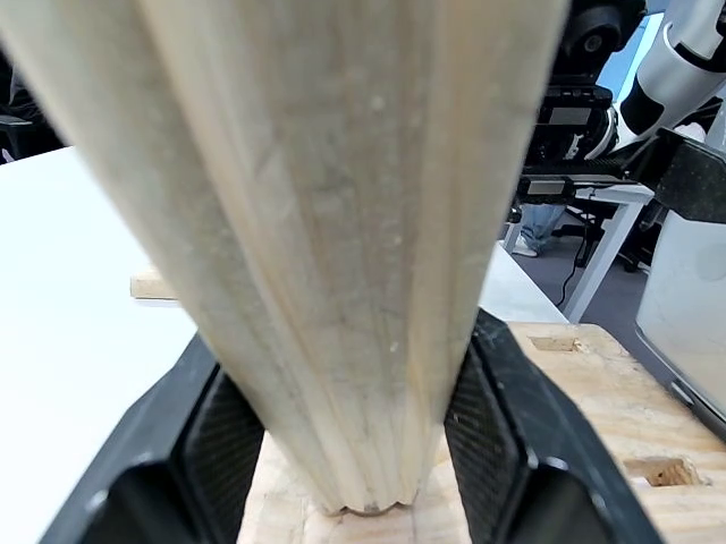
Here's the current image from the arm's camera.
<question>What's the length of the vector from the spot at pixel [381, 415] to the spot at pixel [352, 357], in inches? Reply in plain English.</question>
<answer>Best guess: 0.7 in.</answer>
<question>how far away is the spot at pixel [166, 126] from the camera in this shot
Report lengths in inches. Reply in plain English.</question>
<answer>Around 2.0 in.</answer>
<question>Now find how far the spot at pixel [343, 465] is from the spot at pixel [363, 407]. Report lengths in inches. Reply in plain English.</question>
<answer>Roughly 1.0 in in a straight line.</answer>
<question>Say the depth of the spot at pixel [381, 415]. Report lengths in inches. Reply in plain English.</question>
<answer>Depth: 2.8 in.</answer>
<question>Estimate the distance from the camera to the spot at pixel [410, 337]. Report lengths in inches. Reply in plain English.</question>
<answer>I'd say 2.4 in.</answer>
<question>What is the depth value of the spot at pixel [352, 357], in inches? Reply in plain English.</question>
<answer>2.4 in or so.</answer>
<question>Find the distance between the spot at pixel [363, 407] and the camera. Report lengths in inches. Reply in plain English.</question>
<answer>The depth is 2.7 in.</answer>
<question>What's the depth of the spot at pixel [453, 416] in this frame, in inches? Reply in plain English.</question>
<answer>Maybe 2.5 in.</answer>
